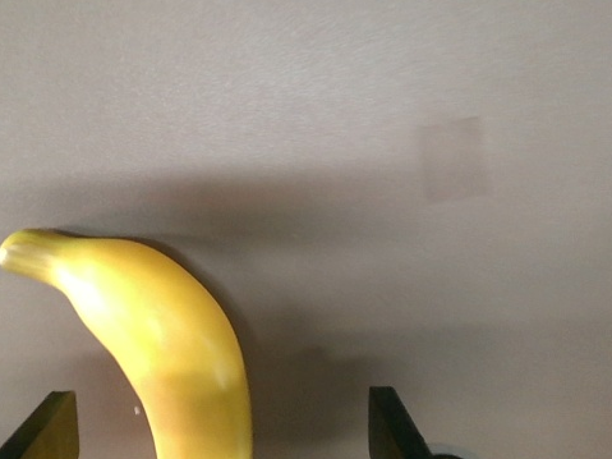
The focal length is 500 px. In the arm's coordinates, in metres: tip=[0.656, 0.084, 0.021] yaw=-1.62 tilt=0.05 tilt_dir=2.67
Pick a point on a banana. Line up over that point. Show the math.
Banana: pixel (157, 321)
Spot straight below the gripper: (225, 400)
Offset right in the image ≈ -0.021 m
Offset up in the image ≈ 0.028 m
Image right, in the arm's axes = (cos(yaw), sin(yaw)) = (cos(-1.62), sin(-1.62)) = (-0.049, -0.999)
Image up, in the arm's axes = (-sin(yaw), cos(yaw)) = (0.999, -0.049)
Move = offset right * image right + offset up * image up = -0.021 * (-0.049, -0.999) + 0.028 * (0.999, -0.049) = (0.029, 0.020) m
Target = tip + move = (0.656, 0.084) + (0.029, 0.020) = (0.685, 0.104) m
Length of the move = sqrt(0.029^2 + 0.020^2) = 0.035 m
Already lined up (within 0.02 m)? 0.035 >= 0.02, so no
